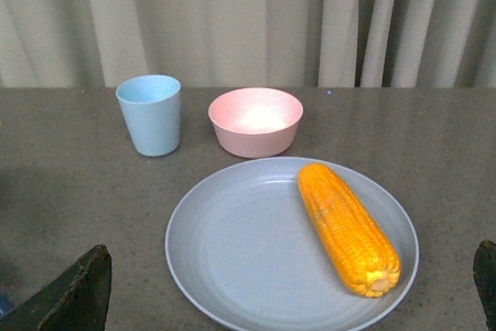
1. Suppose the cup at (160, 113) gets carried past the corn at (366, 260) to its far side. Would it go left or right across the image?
Right.
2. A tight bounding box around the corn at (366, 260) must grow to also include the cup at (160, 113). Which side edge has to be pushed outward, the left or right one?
Left.
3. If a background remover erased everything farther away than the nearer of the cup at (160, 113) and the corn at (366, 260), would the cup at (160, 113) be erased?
Yes.
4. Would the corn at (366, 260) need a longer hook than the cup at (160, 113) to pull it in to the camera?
No.
